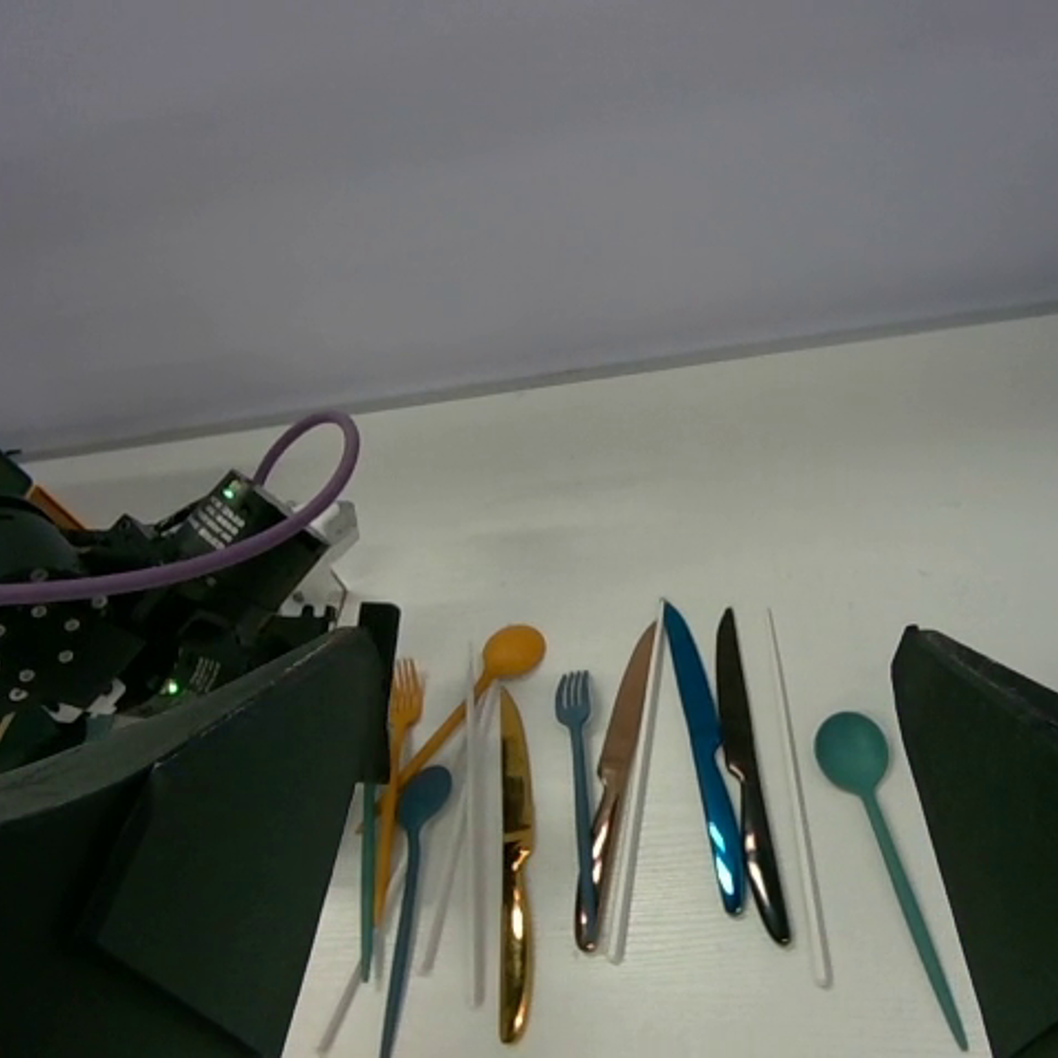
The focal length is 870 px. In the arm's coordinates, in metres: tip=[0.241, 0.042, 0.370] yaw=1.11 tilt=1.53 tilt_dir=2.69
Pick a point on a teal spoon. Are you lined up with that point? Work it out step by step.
Teal spoon: pixel (858, 761)
Spot straight below the gripper: (800, 1024)
Gap right in the image: about 0.048 m
Gap up in the image: about 0.131 m
Image right, in the arm's axes = (cos(yaw), sin(yaw)) = (cos(1.11), sin(1.11)) = (0.445, 0.896)
Image up, in the arm's axes = (-sin(yaw), cos(yaw)) = (-0.896, 0.445)
Move = gap right * image right + gap up * image up = 0.048 * (0.445, 0.896) + 0.131 * (-0.896, 0.445) = (-0.096, 0.101) m
Target = tip + move = (0.241, 0.042) + (-0.096, 0.101) = (0.145, 0.143) m
Distance to move = sqrt((-0.096)^2 + 0.101^2) = 0.139 m
Lined up (within 0.02 m)? 0.139 >= 0.02, so no
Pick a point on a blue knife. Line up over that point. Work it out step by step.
Blue knife: pixel (706, 748)
Spot straight below the gripper: (800, 1024)
Gap right in the image: about -0.041 m
Gap up in the image: about 0.152 m
Image right, in the arm's axes = (cos(yaw), sin(yaw)) = (cos(1.11), sin(1.11)) = (0.445, 0.896)
Image up, in the arm's axes = (-sin(yaw), cos(yaw)) = (-0.896, 0.445)
Move = gap right * image right + gap up * image up = -0.041 * (0.445, 0.896) + 0.152 * (-0.896, 0.445) = (-0.154, 0.031) m
Target = tip + move = (0.241, 0.042) + (-0.154, 0.031) = (0.087, 0.073) m
Distance to move = sqrt((-0.154)^2 + 0.031^2) = 0.157 m
Lined up already (within 0.02 m)? 0.157 >= 0.02, so no
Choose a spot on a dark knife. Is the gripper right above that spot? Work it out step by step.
Dark knife: pixel (741, 772)
Spot straight below the gripper: (800, 1024)
Gap right in the image: about -0.020 m
Gap up in the image: about 0.135 m
Image right, in the arm's axes = (cos(yaw), sin(yaw)) = (cos(1.11), sin(1.11)) = (0.445, 0.896)
Image up, in the arm's axes = (-sin(yaw), cos(yaw)) = (-0.896, 0.445)
Move = gap right * image right + gap up * image up = -0.020 * (0.445, 0.896) + 0.135 * (-0.896, 0.445) = (-0.130, 0.042) m
Target = tip + move = (0.241, 0.042) + (-0.130, 0.042) = (0.111, 0.084) m
Distance to move = sqrt((-0.130)^2 + 0.042^2) = 0.137 m
Lined up (within 0.02 m)? 0.137 >= 0.02, so no
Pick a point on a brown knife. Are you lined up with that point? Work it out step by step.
Brown knife: pixel (616, 792)
Spot straight below the gripper: (800, 1024)
Gap right in the image: about -0.097 m
Gap up in the image: about 0.128 m
Image right, in the arm's axes = (cos(yaw), sin(yaw)) = (cos(1.11), sin(1.11)) = (0.445, 0.896)
Image up, in the arm's axes = (-sin(yaw), cos(yaw)) = (-0.896, 0.445)
Move = gap right * image right + gap up * image up = -0.097 * (0.445, 0.896) + 0.128 * (-0.896, 0.445) = (-0.158, -0.030) m
Target = tip + move = (0.241, 0.042) + (-0.158, -0.030) = (0.083, 0.012) m
Distance to move = sqrt((-0.158)^2 + (-0.030)^2) = 0.161 m
Lined up (within 0.02 m)? 0.161 >= 0.02, so no
